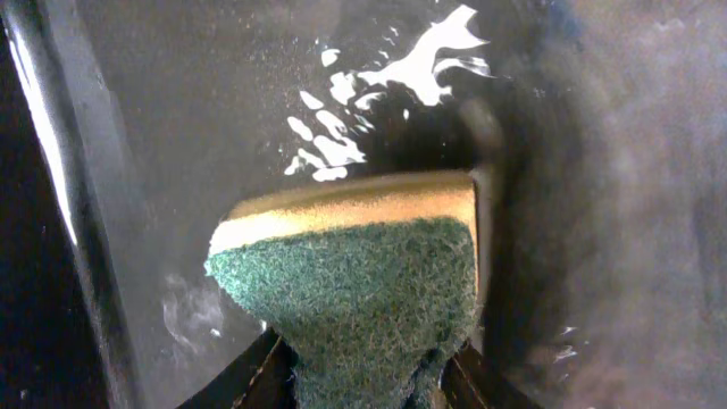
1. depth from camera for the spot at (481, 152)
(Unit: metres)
0.09 m
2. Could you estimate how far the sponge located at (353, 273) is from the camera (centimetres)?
7 cm
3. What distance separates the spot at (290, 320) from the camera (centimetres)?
7 cm
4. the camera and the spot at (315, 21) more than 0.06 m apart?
yes
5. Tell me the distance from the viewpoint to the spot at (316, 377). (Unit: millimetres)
79 mm
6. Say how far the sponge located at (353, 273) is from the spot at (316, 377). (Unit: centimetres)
3 cm
